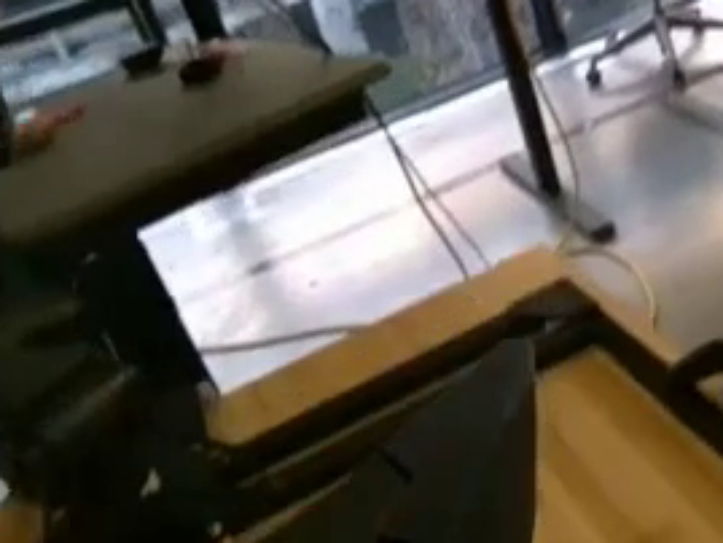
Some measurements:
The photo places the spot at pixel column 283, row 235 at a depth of 127.8 inches.
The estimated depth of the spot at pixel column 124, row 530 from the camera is 25.8 inches.
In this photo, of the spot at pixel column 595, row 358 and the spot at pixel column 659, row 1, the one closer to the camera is the spot at pixel column 595, row 358.
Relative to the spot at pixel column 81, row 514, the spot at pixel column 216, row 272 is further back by 98.9 inches.
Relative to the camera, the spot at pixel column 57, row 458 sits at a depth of 23.4 inches.
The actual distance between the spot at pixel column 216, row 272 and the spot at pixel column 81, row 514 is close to 99.7 inches.
